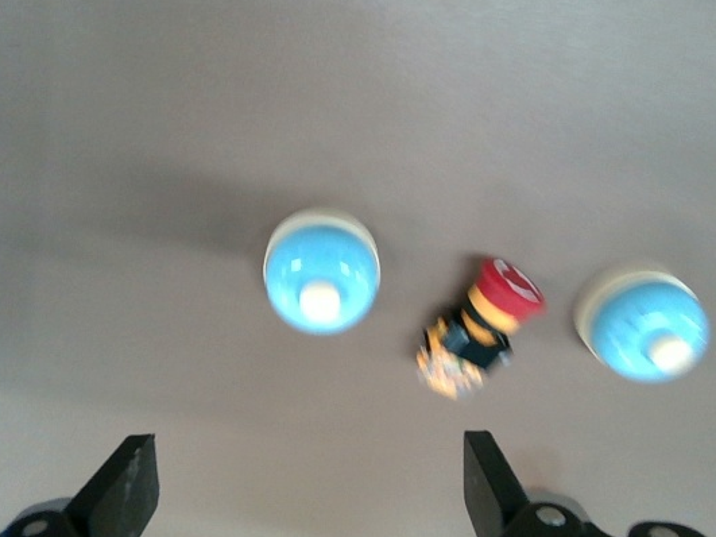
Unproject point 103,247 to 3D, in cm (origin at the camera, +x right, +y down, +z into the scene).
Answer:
(-14.3, -1.2, 28.7)

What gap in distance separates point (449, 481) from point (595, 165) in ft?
0.775

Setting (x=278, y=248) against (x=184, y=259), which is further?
(x=184, y=259)

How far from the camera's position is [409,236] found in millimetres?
290

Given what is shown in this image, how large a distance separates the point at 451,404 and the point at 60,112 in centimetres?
28.3

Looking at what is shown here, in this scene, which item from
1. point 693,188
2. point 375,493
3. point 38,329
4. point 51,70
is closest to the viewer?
point 51,70

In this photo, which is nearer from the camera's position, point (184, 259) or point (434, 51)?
point (434, 51)

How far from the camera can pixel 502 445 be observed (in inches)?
14.26

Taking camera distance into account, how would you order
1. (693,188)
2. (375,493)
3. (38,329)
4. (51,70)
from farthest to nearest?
(375,493), (38,329), (693,188), (51,70)

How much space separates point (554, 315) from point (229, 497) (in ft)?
0.848

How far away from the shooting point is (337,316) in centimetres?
26.1

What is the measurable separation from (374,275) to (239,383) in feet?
0.416

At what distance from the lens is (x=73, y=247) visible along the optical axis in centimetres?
28.6

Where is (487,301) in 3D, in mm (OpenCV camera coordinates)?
(68, 17, 279)

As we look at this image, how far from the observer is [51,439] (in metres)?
0.349

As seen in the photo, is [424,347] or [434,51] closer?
[434,51]

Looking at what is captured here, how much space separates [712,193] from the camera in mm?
284

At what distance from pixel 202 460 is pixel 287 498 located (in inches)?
2.68

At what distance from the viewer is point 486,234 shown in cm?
29.1

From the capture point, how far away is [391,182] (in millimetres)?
276

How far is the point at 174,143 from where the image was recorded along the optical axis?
0.262 meters

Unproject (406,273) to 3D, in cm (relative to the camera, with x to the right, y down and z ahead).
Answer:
(2.8, 0.3, 30.0)

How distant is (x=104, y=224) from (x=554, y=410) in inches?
11.87
